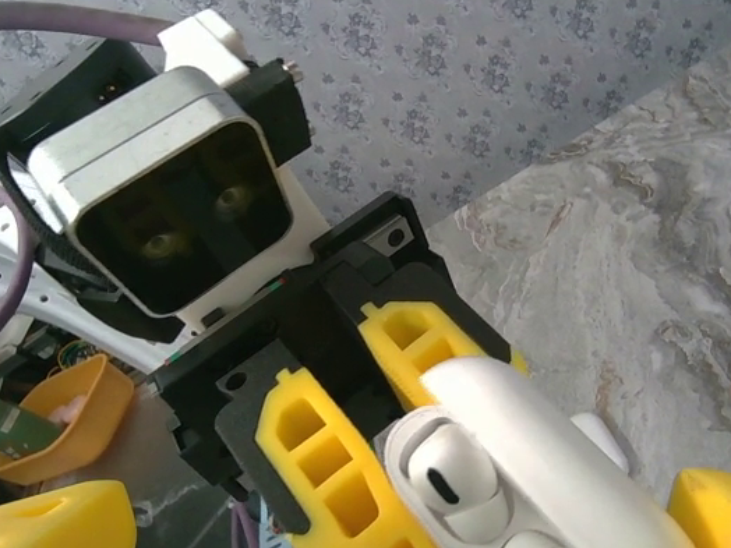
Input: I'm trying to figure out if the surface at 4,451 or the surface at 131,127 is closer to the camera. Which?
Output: surface at 131,127
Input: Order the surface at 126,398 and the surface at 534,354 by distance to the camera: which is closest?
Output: surface at 534,354
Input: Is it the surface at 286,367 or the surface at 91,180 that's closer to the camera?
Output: surface at 91,180
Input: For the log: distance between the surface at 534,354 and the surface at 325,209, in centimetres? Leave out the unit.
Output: 36.8
